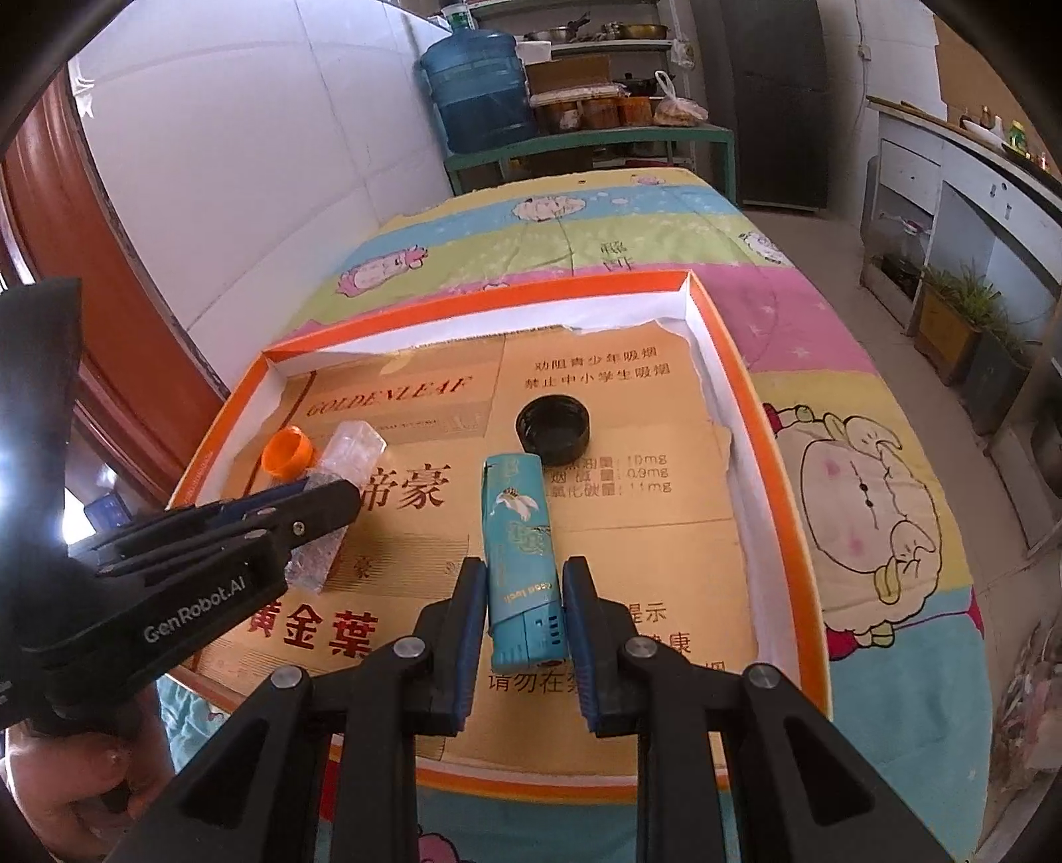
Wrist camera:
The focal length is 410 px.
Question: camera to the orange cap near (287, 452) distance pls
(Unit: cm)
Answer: Approximately 20.1 centimeters.

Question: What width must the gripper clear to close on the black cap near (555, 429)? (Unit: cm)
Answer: Just about 3.0 centimeters.

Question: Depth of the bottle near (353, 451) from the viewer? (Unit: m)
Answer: The bottle near (353, 451) sits about 0.171 meters away.

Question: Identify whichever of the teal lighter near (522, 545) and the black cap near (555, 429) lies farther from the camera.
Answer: The black cap is further.

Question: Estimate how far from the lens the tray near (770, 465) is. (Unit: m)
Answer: The tray near (770, 465) sits about 0.119 meters away.

